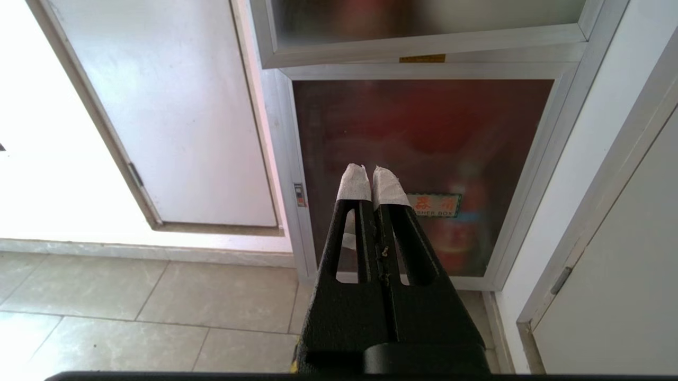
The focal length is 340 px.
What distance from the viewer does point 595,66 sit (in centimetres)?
65.4

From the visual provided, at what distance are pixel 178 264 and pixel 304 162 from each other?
0.956m

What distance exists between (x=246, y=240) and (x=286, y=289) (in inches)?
10.09

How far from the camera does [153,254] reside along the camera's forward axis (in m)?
1.515

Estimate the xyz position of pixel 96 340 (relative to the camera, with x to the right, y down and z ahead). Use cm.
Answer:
(-90.3, 54.7, 126.2)

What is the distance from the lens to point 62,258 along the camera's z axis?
1.561 metres

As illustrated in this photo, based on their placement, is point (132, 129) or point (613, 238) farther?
point (132, 129)

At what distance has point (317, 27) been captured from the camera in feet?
1.948

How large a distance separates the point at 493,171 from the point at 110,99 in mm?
1165

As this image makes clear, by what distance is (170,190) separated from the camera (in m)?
1.316

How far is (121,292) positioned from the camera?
1.410 metres

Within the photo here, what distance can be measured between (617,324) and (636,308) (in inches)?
2.50

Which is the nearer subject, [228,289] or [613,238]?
[613,238]

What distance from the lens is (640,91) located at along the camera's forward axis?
54.8 cm

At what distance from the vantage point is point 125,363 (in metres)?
1.193

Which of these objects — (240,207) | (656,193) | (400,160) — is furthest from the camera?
(240,207)

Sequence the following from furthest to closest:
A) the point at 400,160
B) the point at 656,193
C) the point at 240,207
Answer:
1. the point at 240,207
2. the point at 400,160
3. the point at 656,193

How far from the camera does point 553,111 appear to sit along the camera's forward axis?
0.738 metres

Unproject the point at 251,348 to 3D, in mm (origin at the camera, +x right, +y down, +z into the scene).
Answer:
(-315, 551, 1213)

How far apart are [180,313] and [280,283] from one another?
15.54 inches

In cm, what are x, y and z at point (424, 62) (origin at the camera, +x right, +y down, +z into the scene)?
(17.3, -26.8, 70.5)

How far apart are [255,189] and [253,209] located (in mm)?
106

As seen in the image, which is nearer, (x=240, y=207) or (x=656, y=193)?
(x=656, y=193)
